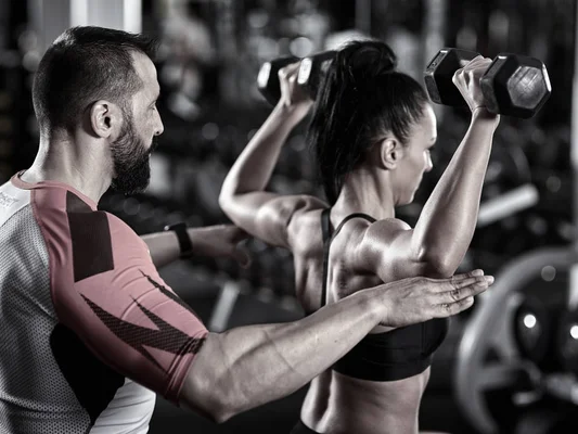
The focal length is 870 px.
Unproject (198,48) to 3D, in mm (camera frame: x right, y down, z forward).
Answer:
(-705, -1320, 6836)

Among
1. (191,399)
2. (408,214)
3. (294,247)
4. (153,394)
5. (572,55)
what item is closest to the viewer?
(191,399)

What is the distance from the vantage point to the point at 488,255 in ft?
13.9

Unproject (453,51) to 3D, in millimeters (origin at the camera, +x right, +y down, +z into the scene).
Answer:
(244, -245, 1293)

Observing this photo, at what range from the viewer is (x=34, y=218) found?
47.8 inches

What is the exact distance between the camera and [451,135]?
4610 millimetres

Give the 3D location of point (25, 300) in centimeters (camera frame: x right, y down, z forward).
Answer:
(-36, 11, 120)

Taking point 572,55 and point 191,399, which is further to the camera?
point 572,55

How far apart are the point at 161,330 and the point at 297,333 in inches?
7.1

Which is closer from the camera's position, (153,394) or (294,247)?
(153,394)

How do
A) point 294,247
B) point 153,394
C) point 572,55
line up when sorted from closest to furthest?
point 153,394
point 294,247
point 572,55

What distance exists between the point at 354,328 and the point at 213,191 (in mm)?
3743

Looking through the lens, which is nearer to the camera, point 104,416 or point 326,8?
point 104,416

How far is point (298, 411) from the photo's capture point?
350cm

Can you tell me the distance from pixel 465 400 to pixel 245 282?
159 cm

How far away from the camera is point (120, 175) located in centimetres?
134

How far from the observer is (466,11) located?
6345mm

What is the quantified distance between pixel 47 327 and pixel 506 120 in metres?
4.62

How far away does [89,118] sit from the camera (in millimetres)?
1263

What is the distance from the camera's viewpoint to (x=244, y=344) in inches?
45.8

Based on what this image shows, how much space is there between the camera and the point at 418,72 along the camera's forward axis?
5.73 meters

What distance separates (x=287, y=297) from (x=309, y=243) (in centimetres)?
262

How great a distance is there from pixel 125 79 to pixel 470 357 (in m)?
2.18
